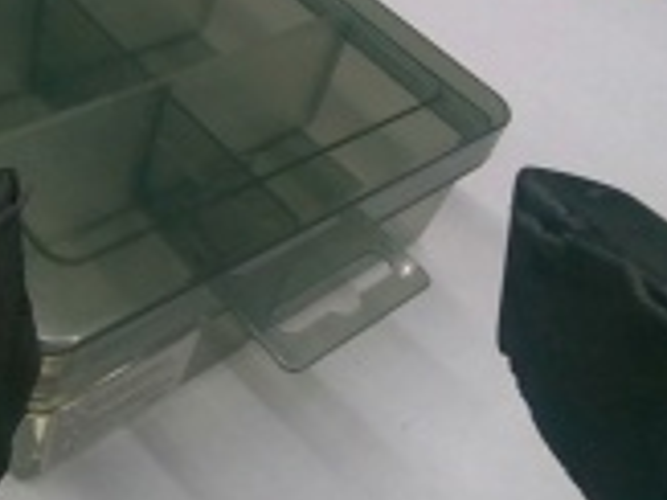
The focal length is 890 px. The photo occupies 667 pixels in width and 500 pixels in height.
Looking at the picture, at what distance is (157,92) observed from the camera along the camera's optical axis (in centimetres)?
18.9

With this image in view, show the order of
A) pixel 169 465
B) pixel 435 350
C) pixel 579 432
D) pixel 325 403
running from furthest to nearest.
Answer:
pixel 435 350 → pixel 325 403 → pixel 169 465 → pixel 579 432

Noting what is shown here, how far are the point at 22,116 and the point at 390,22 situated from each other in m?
0.099

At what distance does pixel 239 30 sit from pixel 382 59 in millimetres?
60

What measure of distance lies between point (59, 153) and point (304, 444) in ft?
0.265

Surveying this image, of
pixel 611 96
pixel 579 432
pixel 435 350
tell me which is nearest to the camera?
pixel 579 432

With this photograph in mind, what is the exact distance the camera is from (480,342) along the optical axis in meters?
0.231

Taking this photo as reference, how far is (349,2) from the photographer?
23.2 centimetres

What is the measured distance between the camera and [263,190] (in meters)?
0.173

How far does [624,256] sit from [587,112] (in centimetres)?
23.8

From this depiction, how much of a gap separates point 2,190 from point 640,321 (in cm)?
6.2

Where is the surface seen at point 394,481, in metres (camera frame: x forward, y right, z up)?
(0.198, 0.012, -0.049)

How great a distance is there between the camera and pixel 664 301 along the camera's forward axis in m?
0.079

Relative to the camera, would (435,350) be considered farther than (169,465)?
Yes

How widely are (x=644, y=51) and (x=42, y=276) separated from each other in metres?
0.275

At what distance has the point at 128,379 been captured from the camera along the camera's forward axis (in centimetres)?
16.2

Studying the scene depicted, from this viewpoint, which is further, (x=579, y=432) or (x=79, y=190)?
(x=79, y=190)

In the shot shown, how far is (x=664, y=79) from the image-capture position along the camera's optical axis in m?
0.339

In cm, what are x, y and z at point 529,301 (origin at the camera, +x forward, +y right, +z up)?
(9.7, 2.0, -0.5)

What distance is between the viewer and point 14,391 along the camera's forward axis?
0.087 meters

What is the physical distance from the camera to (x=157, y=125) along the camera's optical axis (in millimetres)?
189

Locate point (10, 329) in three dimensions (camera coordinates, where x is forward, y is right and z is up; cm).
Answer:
(8.5, -3.2, -0.8)

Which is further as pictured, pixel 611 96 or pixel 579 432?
pixel 611 96
